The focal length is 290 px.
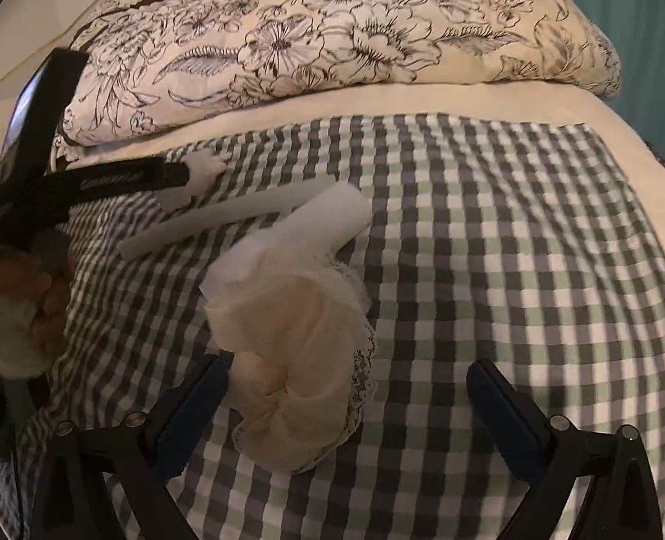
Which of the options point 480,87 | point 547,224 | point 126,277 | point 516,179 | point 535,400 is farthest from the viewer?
point 480,87

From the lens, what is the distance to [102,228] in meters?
0.257

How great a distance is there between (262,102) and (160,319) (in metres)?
0.295

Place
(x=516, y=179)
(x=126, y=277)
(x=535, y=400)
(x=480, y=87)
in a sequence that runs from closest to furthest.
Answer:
(x=535, y=400) < (x=516, y=179) < (x=126, y=277) < (x=480, y=87)

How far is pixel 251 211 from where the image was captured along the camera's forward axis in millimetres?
204

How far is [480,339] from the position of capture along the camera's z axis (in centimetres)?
12.1

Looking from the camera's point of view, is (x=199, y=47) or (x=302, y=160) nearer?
(x=302, y=160)

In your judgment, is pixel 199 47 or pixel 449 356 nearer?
pixel 449 356

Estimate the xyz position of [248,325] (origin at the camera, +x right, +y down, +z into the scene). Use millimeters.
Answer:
(-31, 20, 103)

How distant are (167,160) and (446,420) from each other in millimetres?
373

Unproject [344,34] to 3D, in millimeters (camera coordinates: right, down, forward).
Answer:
(9, -264, 253)

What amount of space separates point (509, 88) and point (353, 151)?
248 mm

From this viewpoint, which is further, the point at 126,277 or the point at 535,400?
the point at 126,277

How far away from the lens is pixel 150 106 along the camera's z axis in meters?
0.314

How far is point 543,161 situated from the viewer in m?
0.170

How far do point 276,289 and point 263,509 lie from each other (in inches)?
4.02

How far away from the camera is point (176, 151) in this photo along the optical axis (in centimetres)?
30.2

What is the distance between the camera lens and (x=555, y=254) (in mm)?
129

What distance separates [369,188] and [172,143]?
0.303 meters

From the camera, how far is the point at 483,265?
0.462ft

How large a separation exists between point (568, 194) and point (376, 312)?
0.160 meters

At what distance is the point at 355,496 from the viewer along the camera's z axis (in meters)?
0.097

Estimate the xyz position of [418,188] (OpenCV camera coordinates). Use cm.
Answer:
(5.4, -5.1, 17.5)
